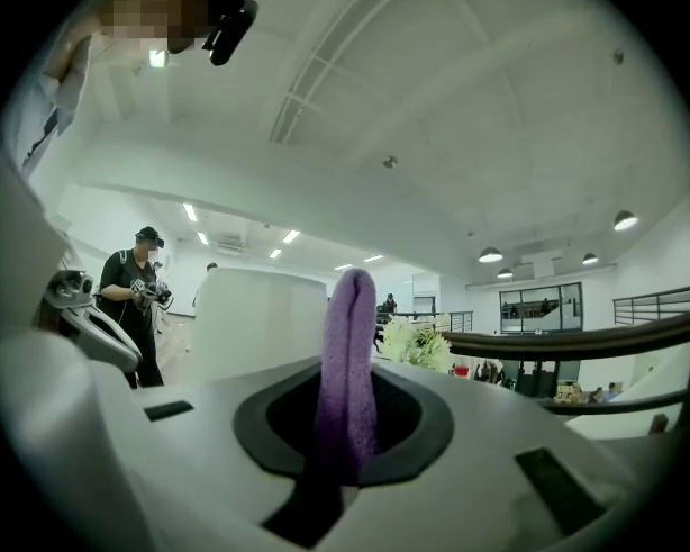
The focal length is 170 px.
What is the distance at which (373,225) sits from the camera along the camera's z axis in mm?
2985

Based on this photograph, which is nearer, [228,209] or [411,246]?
[228,209]

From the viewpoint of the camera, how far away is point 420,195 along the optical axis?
3.099 metres

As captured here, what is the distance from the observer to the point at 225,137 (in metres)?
1.638

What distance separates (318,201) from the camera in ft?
7.957

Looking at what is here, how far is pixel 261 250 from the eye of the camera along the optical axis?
19.025ft

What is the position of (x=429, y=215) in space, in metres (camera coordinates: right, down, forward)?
(2.000, -1.431, 3.620)

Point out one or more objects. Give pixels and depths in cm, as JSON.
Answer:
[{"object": "purple cloth", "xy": [348, 358], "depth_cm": 8.3}]

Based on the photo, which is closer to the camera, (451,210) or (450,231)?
(451,210)

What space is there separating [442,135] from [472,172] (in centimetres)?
96.2

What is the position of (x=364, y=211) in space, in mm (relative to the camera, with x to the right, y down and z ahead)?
(348, -1138, 2883)

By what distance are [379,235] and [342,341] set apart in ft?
10.302

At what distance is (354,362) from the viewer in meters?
0.082

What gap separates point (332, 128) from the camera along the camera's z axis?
2009 millimetres

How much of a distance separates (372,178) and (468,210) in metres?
2.292

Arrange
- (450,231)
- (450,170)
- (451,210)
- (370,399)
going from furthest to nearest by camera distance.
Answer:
(450,231)
(451,210)
(450,170)
(370,399)

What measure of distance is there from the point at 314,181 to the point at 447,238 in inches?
155.35

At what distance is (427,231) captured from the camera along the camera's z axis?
383.6cm
